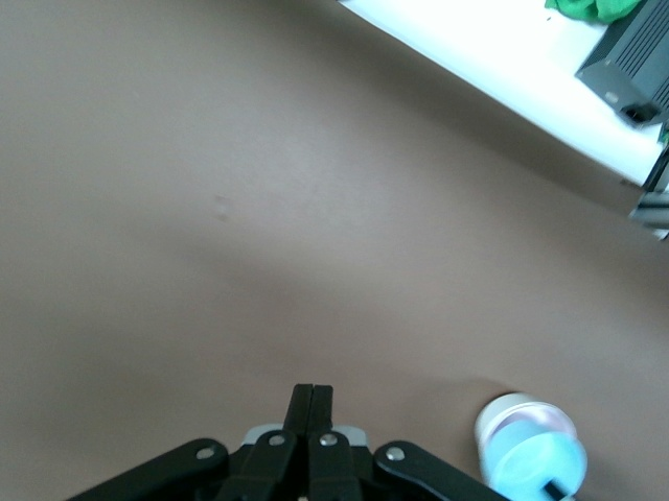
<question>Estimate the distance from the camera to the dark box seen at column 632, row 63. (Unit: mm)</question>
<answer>Close to 463mm.</answer>
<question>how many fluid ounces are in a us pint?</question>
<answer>there are 16 us fluid ounces in a us pint.</answer>
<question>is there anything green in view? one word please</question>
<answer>yes</answer>
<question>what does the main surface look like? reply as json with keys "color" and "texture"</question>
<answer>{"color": "greyish brown", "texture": "smooth"}</answer>
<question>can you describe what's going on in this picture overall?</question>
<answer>a black gripper pokes in from the bottom over a mostly bare, plain brownish surface. there's a rounded blue and white object near the lower right, and a bright white area in the top right corner with a dark grey boxy device and something green on it.</answer>
